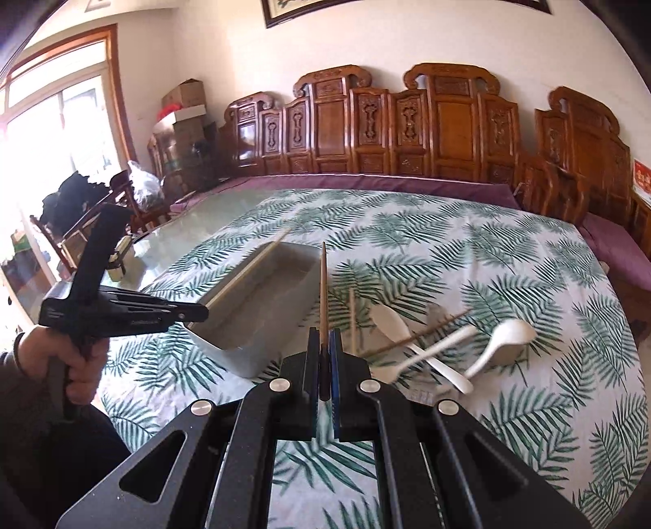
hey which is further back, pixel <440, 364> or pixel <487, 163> pixel <487, 163>
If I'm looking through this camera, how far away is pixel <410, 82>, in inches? 38.0 inches
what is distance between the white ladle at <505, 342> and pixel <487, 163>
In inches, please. 45.0 inches
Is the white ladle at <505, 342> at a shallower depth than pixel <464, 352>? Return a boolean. true
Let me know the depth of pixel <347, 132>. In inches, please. 49.5 inches
